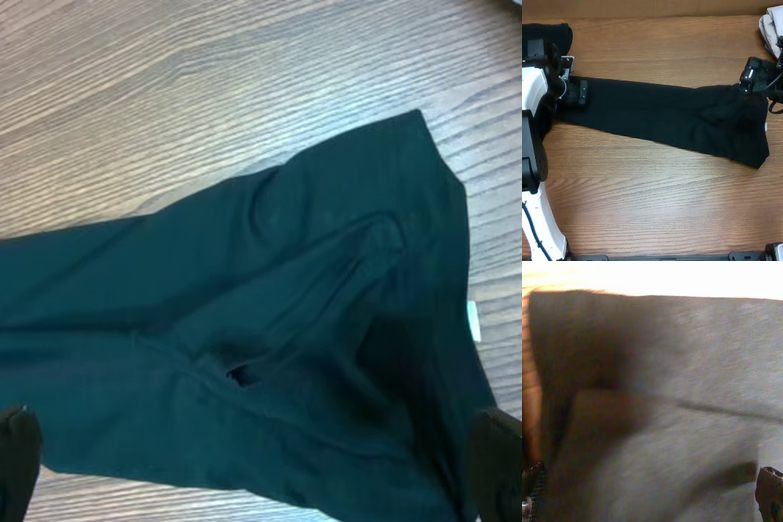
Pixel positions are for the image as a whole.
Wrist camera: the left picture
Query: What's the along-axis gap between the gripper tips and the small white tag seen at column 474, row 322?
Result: ~7.3 inches
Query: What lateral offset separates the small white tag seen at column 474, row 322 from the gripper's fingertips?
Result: 5.6 inches to the right
